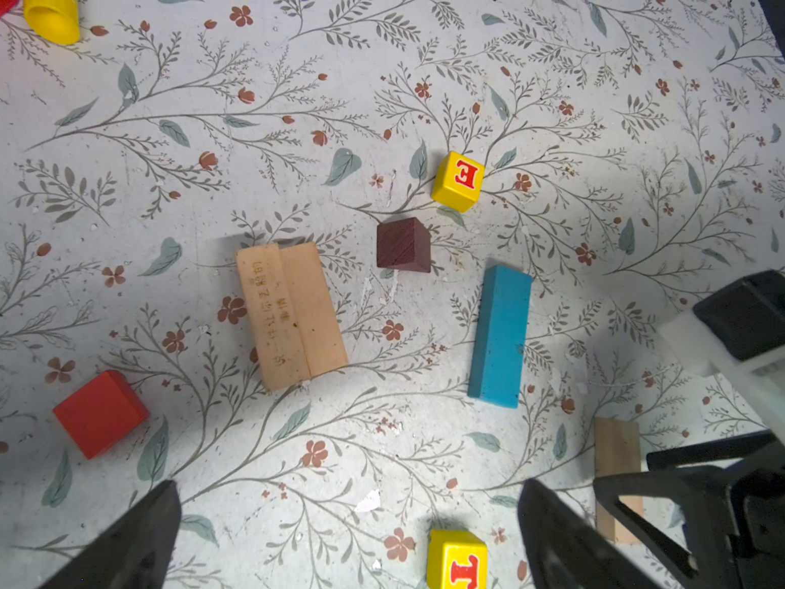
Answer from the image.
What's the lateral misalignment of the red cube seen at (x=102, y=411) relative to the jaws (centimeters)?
12.3 centimeters left
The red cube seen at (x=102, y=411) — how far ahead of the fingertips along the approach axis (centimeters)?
7.3 centimeters
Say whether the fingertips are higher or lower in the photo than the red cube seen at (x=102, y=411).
lower
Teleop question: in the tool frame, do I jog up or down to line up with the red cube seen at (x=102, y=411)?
down
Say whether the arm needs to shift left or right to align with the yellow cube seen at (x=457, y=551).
right
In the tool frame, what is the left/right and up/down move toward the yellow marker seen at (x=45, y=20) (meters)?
0.175 meters left, 0.137 meters up
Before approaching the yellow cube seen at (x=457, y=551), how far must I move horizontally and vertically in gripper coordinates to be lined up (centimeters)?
6.5 centimeters right, 12.1 centimeters down
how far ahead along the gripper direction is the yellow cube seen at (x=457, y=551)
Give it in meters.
0.056 meters
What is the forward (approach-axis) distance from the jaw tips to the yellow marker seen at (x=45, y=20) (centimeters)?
19.0 centimeters
